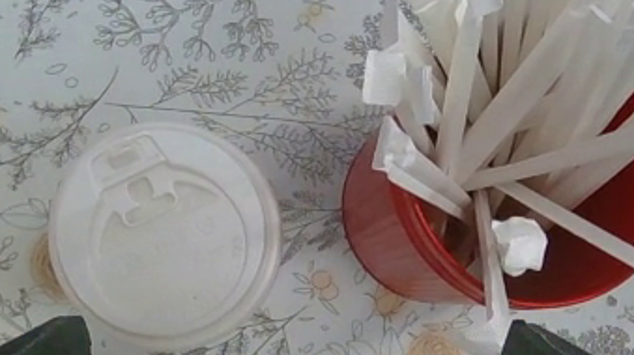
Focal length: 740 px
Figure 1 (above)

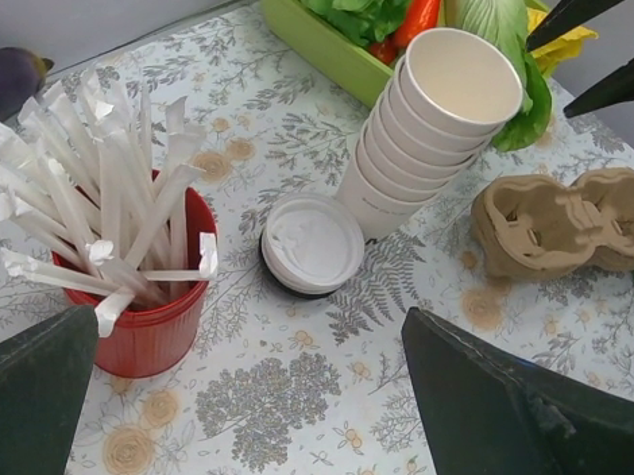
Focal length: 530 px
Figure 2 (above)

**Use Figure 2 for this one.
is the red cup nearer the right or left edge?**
left

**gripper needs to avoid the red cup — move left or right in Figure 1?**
left

